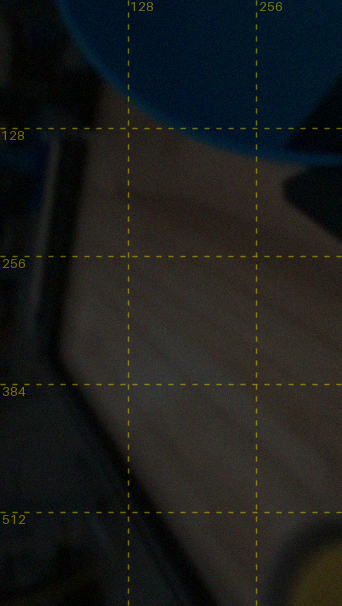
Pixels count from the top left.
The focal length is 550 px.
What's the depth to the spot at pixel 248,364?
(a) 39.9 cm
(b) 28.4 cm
a
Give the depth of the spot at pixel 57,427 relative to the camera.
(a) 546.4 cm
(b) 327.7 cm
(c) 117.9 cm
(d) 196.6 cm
b
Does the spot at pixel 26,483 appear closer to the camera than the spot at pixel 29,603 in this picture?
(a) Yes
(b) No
b
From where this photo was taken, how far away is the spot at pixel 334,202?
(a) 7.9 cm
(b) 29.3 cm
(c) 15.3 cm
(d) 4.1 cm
a
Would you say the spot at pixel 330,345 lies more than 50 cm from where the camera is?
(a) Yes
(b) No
b
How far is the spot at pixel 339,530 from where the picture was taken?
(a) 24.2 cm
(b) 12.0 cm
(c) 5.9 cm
a
